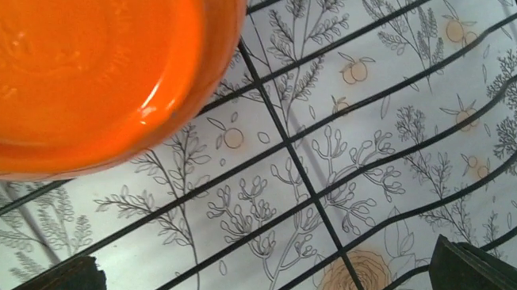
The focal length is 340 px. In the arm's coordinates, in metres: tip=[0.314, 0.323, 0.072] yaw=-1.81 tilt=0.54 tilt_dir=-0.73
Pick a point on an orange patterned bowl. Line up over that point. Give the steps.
Orange patterned bowl: at (78, 47)
Going straight down, the gripper lands at: (232, 232)
Gap right in the picture ≈ -0.042 m
Gap up in the picture ≈ 0.053 m
Picture right, in the arm's axes = (cos(yaw), sin(yaw)) = (cos(-1.81), sin(-1.81)) = (-0.237, -0.972)
Picture up, in the arm's axes = (-sin(yaw), cos(yaw)) = (0.972, -0.237)
Move = gap right × picture right + gap up × picture up = -0.042 × (-0.237, -0.972) + 0.053 × (0.972, -0.237) = (0.061, 0.028) m
Target = tip + move = (0.314, 0.323) + (0.061, 0.028) = (0.375, 0.351) m
Length of the move = √(0.061² + 0.028²) = 0.067 m
Lined up already (within 0.02 m)? 0.067 ≥ 0.02, so no
